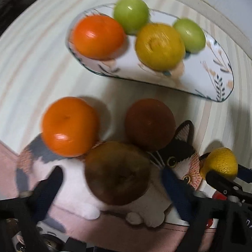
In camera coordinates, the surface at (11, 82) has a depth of 14.9cm.
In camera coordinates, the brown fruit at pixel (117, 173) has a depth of 10.5cm.
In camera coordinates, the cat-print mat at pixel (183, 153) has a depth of 17.3cm.
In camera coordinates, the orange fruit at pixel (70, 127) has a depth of 11.1cm.
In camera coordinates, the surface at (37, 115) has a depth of 15.2cm.
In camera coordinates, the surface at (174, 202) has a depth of 8.3cm.
